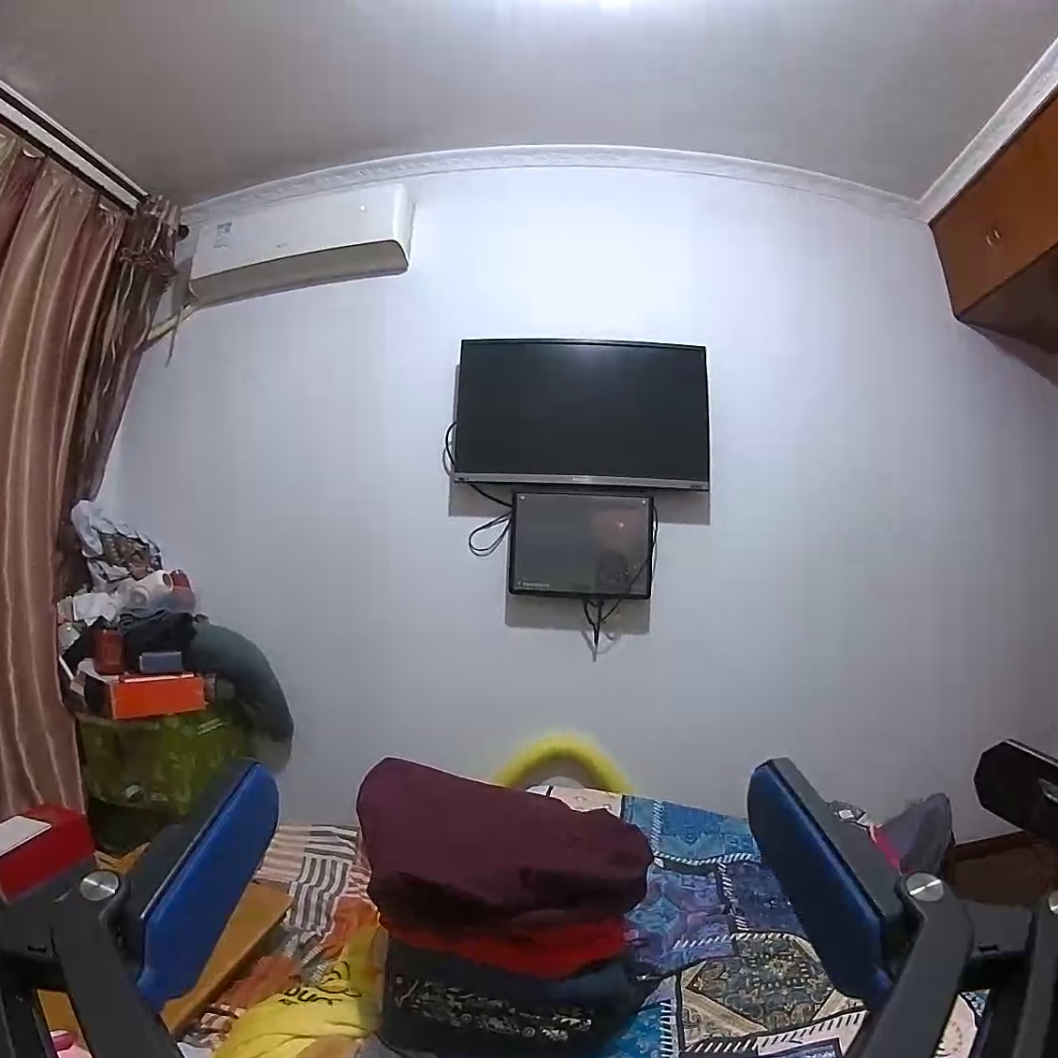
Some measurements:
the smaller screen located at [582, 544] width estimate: 0.39m
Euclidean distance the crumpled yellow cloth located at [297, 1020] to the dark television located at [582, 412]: 1.50m
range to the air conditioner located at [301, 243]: 1.49m
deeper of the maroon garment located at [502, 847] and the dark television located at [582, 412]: The dark television
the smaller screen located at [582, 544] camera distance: 1.54m
